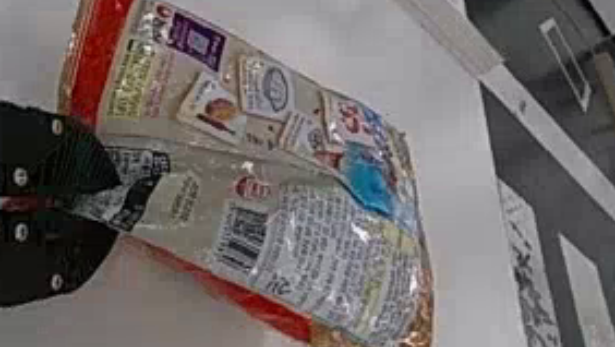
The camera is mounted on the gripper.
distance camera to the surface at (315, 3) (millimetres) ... 487
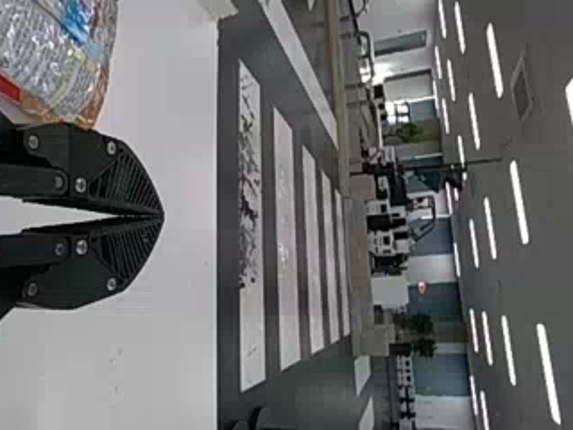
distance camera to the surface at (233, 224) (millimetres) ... 2449
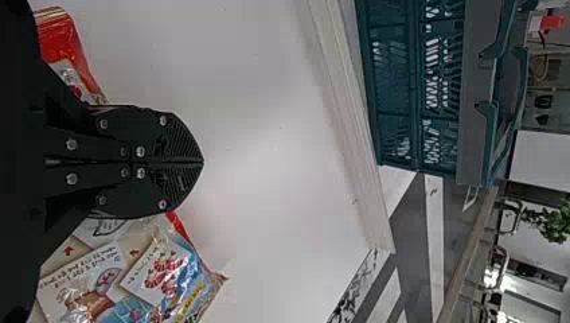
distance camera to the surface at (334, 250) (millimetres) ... 440
